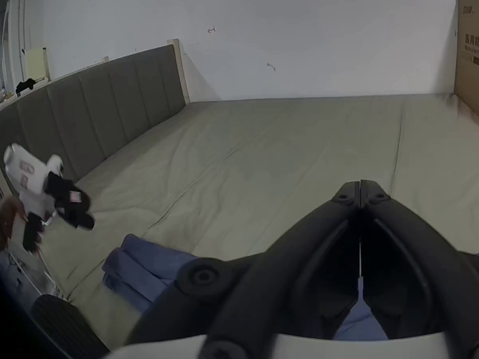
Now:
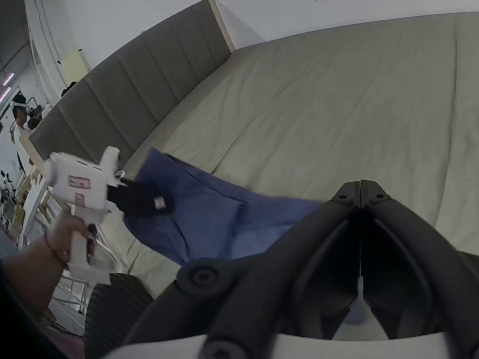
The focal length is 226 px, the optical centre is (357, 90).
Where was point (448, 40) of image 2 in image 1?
[394, 121]
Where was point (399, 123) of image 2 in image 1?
hidden
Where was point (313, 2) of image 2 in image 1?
[272, 70]
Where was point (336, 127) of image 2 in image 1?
[281, 198]
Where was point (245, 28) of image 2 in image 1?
[203, 83]
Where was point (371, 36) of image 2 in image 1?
[322, 111]
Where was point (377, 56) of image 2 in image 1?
[326, 132]
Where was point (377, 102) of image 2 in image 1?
[322, 177]
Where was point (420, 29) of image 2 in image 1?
[369, 108]
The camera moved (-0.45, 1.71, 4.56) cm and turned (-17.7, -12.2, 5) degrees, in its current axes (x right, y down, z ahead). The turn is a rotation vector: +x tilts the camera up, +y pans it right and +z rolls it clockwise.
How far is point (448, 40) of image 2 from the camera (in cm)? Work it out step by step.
In image 1: (394, 121)
Lens distortion: too large to triangulate
Estimated depth ≈ 71.6 cm
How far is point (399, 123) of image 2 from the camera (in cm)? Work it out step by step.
In image 1: hidden, so can't triangulate
Estimated depth ≈ 45.1 cm
